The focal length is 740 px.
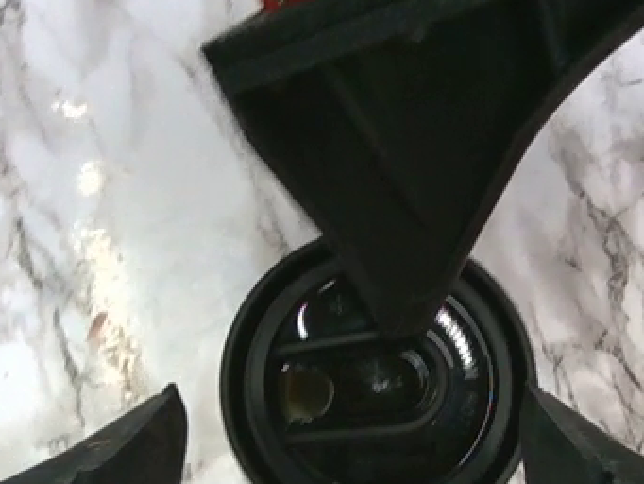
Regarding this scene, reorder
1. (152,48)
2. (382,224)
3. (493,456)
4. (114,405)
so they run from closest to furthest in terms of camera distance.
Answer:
(382,224) → (493,456) → (114,405) → (152,48)

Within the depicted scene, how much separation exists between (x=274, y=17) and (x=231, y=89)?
0.055 ft

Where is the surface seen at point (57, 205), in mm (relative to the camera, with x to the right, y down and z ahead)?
(-107, -14, 314)

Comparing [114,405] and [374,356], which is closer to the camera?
[374,356]

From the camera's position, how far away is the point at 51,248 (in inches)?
12.20

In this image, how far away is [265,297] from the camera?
0.669ft

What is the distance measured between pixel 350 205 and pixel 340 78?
31 millimetres

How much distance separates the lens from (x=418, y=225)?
0.530ft

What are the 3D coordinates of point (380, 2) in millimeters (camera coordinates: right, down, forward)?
(10, -39, 126)

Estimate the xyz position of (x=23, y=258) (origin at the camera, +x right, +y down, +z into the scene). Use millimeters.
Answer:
(-120, 7, 309)

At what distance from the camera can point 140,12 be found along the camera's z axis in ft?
1.082

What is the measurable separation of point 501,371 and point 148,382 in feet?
0.523

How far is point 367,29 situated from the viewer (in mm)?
129

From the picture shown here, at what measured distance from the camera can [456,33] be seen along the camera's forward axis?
13.5cm

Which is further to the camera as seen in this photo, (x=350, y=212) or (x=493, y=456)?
(x=493, y=456)

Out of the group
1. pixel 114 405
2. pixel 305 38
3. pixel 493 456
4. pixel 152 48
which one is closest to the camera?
pixel 305 38

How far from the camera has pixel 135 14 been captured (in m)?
0.330

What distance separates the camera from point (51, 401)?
297 millimetres

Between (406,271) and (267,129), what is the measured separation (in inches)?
1.78

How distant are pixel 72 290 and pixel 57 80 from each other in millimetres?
89

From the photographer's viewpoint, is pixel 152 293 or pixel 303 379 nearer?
pixel 303 379

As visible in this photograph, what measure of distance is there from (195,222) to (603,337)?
17.5cm

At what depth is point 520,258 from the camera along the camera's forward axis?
0.999 feet
